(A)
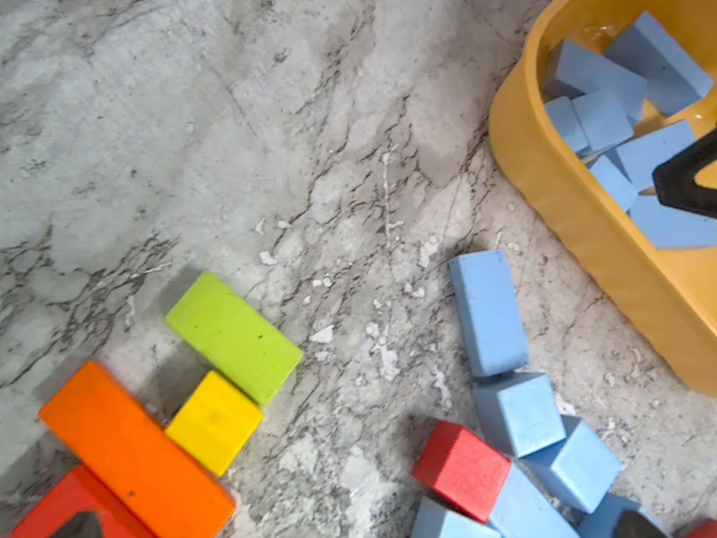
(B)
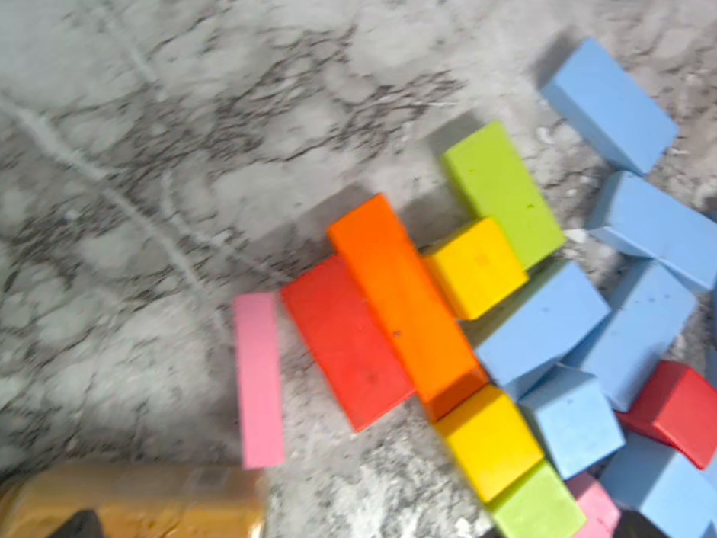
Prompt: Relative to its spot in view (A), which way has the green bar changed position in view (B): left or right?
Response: Right.

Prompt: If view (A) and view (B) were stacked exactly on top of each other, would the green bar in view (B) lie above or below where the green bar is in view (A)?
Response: Above.

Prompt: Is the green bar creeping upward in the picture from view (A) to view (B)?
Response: Yes.

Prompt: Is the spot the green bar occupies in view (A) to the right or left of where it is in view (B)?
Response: Left.

